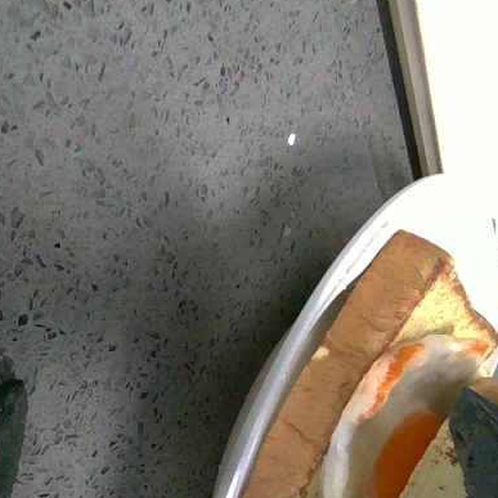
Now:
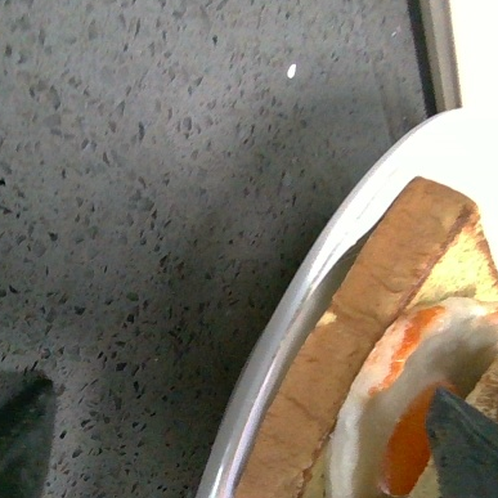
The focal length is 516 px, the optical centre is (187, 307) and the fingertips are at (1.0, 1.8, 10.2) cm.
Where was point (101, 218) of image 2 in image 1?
[132, 270]
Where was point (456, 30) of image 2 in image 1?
[433, 95]
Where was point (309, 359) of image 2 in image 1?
[305, 389]
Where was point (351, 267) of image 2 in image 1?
[343, 307]
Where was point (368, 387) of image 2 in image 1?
[357, 415]
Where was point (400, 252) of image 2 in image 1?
[385, 297]
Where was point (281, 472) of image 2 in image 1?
[279, 490]
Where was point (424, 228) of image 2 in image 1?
[404, 276]
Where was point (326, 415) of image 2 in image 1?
[320, 438]
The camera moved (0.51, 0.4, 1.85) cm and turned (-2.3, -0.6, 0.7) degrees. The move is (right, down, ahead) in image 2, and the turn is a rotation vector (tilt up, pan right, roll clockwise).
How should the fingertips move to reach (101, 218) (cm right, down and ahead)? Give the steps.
In image 1: (132, 270)
Lens distortion: small
Corrected for the turn = (132, 270) rotated by (2.3, 0.6, -0.7) degrees = (137, 250)
Disparity in x = 137 − 101 = 36 px
Pixels from centre = 137 − 187 = -50 px
Depth = (focal length × move right − pixels from centre × move ahead) ÷ disparity = (516 × 0.51 − (-50) × 1.85) ÷ 36 = (263.16 − (-92.5)) ÷ 36 = 355.66 ÷ 36 = 9.9 cm
Right of the camera = (x − centre x) × depth ÷ focal length = (101 − 187) × 9.9 ÷ 516 = -1.6 cm
Down from the camera = (y − centre y) × depth ÷ focal length = (218 − 307) × 9.9 ÷ 516 = -1.7 cm
From the fingertips = (right, down, depth) − fingertips = (-1.6, -1.7, 9.9) − (1.0, 1.8, 10.2) = (-2.6, -3.5, -0.3) cm
Would closing now pinch that exact spot? no
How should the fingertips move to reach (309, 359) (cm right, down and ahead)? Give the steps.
In image 1: (305, 389)
Lens distortion: small
Corrected for the turn = (305, 389) rotated by (2.3, 0.6, -0.7) degrees = (311, 367)
Disparity in y = 367 − 359 = 8 px, too small to triangulate
Estimated depth ≈ 14.2 cm
Right of the camera = (x − centre x) × depth ÷ focal length = (309 − 187) × 14.2 ÷ 516 = 3.4 cm
Down from the camera = (y − centre y) × depth ÷ focal length = (359 − 307) × 14.2 ÷ 516 = 1.4 cm
From the fingertips = (right, down, depth) − fingertips = (3.4, 1.4, 14.2) − (1.0, 1.8, 10.2) = (2.4, -0.4, 4.0) cm
Would closing now pinch that exact spot? no
